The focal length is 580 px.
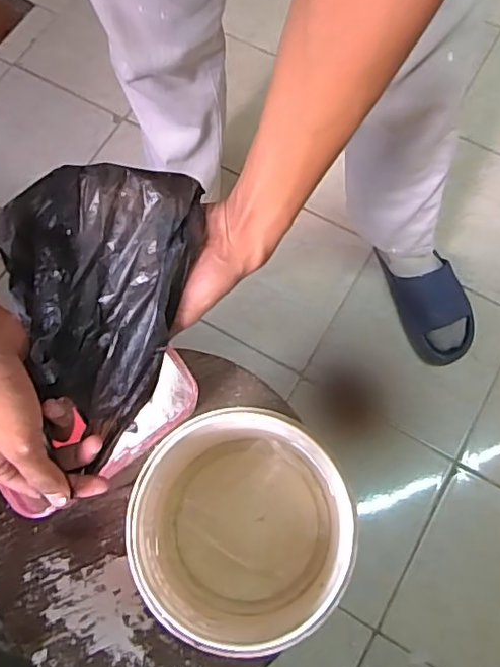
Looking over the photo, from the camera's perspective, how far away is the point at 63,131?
1247 mm

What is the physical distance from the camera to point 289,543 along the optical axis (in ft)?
1.747

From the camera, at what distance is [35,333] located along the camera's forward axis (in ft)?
1.291

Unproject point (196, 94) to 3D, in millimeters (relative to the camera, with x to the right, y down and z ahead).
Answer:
(-73, -326, 792)

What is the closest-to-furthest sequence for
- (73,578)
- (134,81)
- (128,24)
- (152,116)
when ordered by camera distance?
(73,578), (128,24), (134,81), (152,116)

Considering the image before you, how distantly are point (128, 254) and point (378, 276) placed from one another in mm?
767

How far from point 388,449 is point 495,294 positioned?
35.5 centimetres

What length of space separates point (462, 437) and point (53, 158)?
0.986 metres

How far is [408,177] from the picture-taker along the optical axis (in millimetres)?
762

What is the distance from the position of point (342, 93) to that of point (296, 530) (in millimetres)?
378

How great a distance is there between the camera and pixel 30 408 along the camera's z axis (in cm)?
37.0

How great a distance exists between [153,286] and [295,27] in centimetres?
19.4

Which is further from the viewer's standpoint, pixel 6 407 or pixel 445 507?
pixel 445 507

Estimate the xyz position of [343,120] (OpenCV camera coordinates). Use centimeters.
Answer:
(5.5, -12.6, 34.2)

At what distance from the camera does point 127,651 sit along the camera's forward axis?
1.743 feet

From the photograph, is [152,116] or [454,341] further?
[454,341]

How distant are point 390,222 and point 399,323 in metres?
0.252

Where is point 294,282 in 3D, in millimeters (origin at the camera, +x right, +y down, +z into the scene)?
(84, -96, 1106)

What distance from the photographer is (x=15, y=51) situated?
4.286 feet

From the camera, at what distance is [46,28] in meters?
1.330

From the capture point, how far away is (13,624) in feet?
1.753

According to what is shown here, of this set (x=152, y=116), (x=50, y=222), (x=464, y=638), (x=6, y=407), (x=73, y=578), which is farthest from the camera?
(x=464, y=638)

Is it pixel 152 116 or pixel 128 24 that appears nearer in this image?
pixel 128 24
